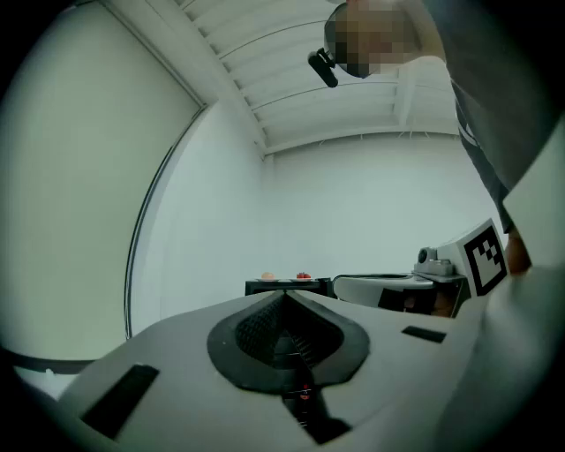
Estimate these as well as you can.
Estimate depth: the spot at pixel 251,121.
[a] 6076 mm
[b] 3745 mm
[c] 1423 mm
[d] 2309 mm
[c] 1423 mm

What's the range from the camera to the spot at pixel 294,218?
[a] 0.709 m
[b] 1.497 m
[b] 1.497 m

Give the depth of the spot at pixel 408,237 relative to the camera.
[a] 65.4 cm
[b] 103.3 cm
[b] 103.3 cm

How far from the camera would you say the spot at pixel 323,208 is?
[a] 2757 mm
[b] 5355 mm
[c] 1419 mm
[c] 1419 mm

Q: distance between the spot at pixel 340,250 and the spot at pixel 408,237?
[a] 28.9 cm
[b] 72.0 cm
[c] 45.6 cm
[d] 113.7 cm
[b] 72.0 cm

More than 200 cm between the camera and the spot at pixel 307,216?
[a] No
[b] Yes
[a] No

